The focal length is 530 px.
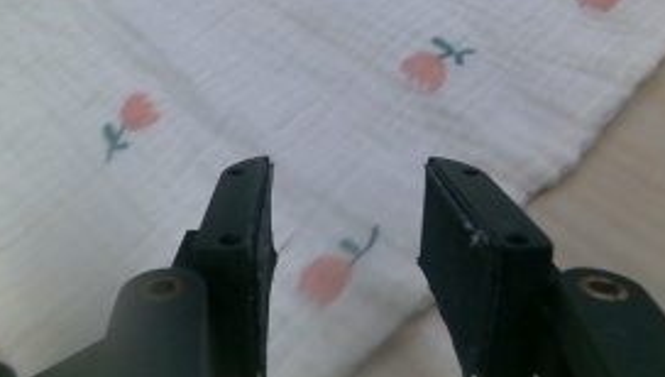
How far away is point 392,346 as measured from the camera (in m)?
0.142

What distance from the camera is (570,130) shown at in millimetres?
170

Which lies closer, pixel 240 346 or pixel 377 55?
pixel 240 346

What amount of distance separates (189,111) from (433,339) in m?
0.111

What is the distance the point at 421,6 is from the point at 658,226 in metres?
0.110

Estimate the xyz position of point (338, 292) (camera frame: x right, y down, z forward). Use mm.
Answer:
(1, 29, 150)

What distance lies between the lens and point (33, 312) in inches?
6.04

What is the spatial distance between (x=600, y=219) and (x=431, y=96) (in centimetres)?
6.3

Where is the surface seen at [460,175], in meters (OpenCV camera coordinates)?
(0.022, -0.002, 0.094)

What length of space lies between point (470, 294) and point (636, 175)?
109mm

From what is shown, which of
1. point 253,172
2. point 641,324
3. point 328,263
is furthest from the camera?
point 328,263

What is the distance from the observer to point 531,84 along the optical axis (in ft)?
0.590

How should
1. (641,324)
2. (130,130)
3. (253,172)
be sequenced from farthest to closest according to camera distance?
(130,130)
(253,172)
(641,324)

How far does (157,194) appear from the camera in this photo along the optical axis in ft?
0.557

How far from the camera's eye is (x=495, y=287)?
73 millimetres

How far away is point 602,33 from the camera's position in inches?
7.42

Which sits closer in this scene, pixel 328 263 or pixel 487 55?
pixel 328 263

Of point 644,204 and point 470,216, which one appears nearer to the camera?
point 470,216

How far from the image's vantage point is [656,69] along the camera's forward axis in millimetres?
179

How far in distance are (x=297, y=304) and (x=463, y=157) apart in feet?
0.224

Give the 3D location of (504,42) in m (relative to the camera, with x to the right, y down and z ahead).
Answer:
(0.061, -0.052, 0.190)

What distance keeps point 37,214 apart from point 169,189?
0.148ft

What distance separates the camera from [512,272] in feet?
0.238
